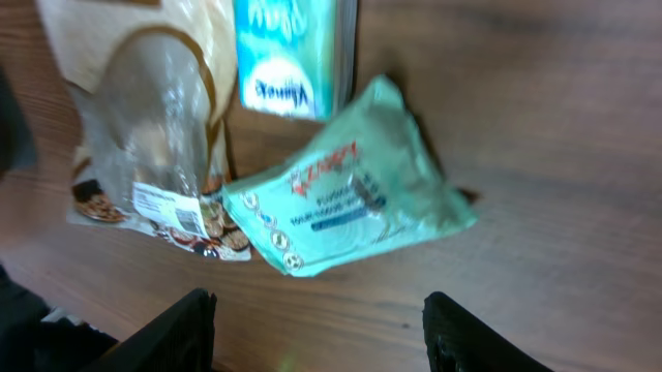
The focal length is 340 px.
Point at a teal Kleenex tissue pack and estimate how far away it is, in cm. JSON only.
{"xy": [295, 32], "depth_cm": 13.7}
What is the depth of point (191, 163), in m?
0.197
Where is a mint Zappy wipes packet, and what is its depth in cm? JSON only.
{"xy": [357, 200], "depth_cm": 15.9}
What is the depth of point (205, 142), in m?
0.197
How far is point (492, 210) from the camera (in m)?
0.160
